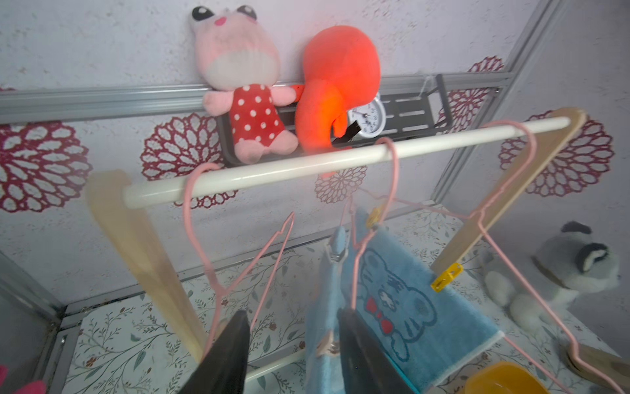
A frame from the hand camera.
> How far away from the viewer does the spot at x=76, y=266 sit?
It's 44.7 cm away.
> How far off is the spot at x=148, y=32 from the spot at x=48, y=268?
Roughly 46.2 cm.
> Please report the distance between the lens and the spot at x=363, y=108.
It's roughly 39.9 cm from the lens.
